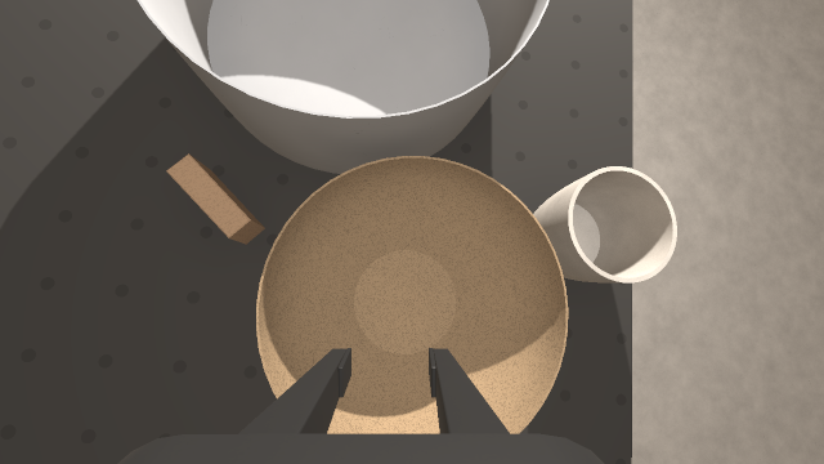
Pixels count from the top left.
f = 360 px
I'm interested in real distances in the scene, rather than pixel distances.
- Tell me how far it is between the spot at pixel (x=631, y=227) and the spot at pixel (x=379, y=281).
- 18.8 cm.
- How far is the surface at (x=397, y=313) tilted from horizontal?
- 0°.
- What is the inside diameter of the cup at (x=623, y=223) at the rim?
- 6.8 cm.
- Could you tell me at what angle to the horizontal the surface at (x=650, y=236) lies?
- 89°.
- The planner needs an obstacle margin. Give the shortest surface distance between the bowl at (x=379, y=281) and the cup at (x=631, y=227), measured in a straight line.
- 1.6 cm.
